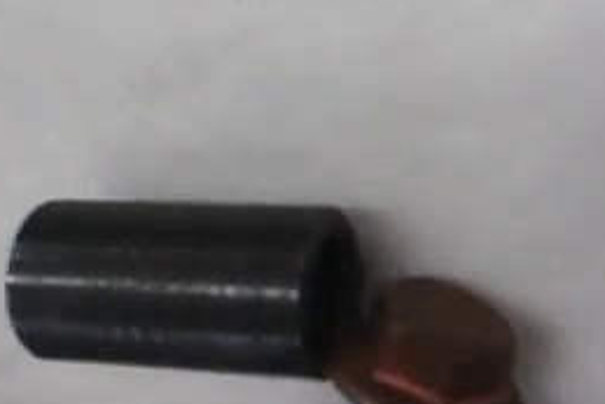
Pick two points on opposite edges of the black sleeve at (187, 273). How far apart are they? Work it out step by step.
Actual size ≈ 1.7 cm
Edge pixels: (182, 367), (191, 203)
Apparent size = sqrt((191 - 182)^2 + (367 - 203)^2) = 164 px
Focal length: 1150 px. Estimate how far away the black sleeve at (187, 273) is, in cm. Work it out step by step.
Distance = focal length * actual size / apparent size = 1150 * 1.7 / 164 = 11.9 cm
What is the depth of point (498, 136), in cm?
12.1
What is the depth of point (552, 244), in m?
0.121
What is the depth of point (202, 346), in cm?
11.8
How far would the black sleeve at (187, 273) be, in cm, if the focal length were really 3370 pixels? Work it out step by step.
Distance = focal length * actual size / apparent size = 3370 * 1.7 / 164 = 34.9 cm
